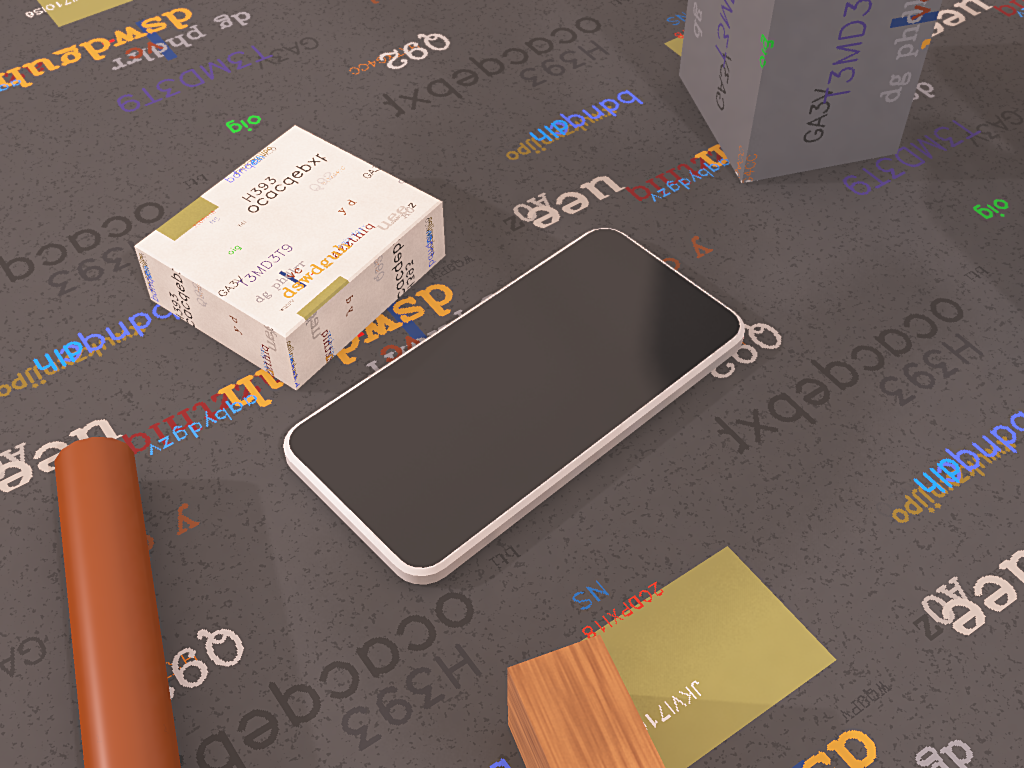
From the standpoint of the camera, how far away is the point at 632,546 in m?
0.41

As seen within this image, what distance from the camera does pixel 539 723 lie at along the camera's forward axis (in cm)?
33.4

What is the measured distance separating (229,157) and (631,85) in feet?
0.57

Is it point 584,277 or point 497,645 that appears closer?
point 497,645

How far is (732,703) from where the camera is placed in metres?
0.38

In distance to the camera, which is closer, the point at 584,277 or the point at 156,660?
the point at 156,660

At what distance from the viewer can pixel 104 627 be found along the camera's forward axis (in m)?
0.36

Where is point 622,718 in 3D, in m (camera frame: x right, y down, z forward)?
(0.029, 0.087, 0.335)

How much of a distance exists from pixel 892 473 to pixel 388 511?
0.548 feet

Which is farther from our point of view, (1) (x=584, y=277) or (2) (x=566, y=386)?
(1) (x=584, y=277)

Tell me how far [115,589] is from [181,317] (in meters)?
0.13

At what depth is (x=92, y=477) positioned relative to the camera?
1.296ft

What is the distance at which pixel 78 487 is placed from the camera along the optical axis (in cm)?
39.3

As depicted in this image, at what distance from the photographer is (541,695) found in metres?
0.34

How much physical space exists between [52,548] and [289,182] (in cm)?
15.7

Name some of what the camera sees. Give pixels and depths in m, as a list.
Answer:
- phone [510,402]: 0.436 m

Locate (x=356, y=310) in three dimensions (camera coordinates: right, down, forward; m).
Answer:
(-0.055, -0.026, 0.457)

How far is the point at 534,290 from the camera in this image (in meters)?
0.47
